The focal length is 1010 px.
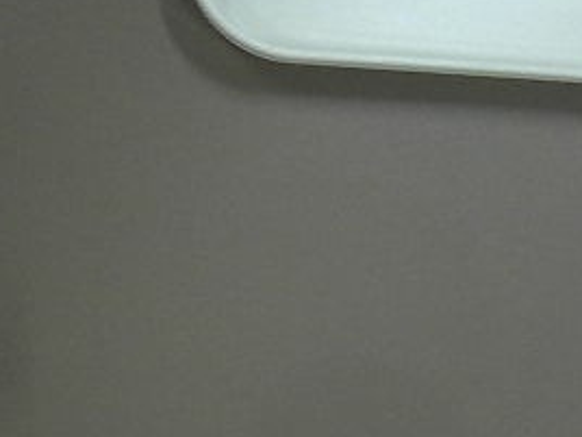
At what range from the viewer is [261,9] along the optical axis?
0.338m

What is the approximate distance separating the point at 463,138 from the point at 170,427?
0.139m

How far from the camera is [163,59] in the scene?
329 mm

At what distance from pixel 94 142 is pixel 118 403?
81 millimetres

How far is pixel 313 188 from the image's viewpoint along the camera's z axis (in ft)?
1.089

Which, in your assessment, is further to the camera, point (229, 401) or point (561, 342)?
point (561, 342)

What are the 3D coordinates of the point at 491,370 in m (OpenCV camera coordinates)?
(0.067, 0.051, 0.333)

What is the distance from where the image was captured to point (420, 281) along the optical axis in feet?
1.094

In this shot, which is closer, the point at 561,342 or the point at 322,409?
the point at 322,409

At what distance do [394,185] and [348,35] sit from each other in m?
0.052

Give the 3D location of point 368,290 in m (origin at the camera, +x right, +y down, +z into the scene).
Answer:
(0.025, 0.023, 0.329)

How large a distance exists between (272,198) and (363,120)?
0.138ft

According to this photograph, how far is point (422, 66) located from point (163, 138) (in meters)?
0.089

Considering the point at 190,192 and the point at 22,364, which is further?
the point at 190,192

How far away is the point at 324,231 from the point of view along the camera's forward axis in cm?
33.0

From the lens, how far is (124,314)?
1.017ft

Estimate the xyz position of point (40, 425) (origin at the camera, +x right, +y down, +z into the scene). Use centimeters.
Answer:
(-7.4, 6.1, 29.8)

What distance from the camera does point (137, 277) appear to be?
1.027ft

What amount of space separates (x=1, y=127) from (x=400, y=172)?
12.8 centimetres

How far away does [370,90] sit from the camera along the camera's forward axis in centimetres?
34.3

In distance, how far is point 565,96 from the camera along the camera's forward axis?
36.0 centimetres
